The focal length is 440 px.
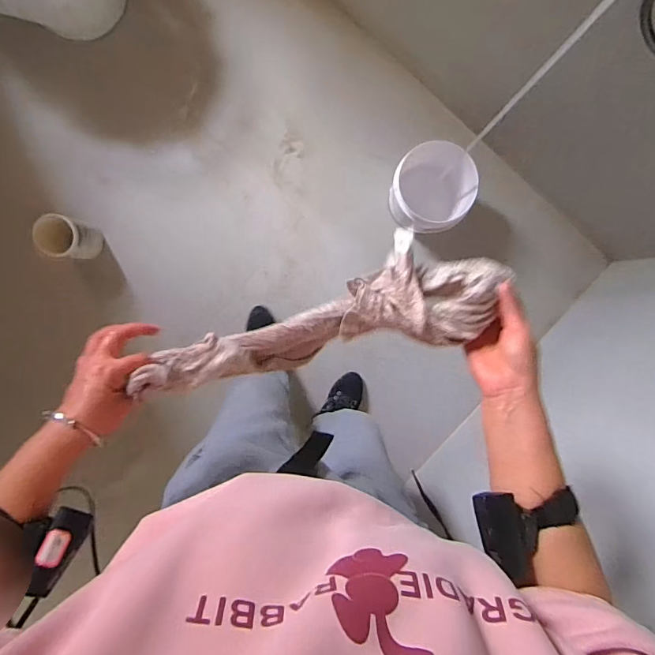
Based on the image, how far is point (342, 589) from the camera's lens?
0.843 ft

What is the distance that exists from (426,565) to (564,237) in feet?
4.01

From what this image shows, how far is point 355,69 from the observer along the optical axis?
1247 millimetres

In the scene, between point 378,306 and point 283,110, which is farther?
point 283,110

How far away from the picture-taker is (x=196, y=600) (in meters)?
0.26

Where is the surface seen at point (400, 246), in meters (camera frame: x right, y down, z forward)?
(0.082, -0.091, 0.500)

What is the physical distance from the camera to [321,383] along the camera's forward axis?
1.39 meters

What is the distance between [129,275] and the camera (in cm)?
135.4

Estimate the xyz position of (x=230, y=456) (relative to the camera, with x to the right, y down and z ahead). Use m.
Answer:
(-0.135, 0.181, 0.620)

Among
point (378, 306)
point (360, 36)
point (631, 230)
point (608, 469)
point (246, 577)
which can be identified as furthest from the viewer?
point (360, 36)

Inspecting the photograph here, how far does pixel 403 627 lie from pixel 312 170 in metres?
1.25

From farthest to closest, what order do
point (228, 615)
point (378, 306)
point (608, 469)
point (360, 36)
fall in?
1. point (360, 36)
2. point (608, 469)
3. point (378, 306)
4. point (228, 615)

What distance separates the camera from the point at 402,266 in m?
0.49

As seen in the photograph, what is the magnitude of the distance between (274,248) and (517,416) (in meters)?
1.03

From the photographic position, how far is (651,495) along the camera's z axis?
2.355ft

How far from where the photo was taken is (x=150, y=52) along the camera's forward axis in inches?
51.15

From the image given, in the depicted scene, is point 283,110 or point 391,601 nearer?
point 391,601

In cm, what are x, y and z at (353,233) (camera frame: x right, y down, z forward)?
(7.8, -28.4, 134.4)

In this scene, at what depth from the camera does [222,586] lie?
0.890ft

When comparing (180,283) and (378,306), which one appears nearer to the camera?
(378,306)

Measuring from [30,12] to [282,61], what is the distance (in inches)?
23.65

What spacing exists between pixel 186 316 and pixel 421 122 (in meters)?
0.89

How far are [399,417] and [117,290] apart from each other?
3.124 ft
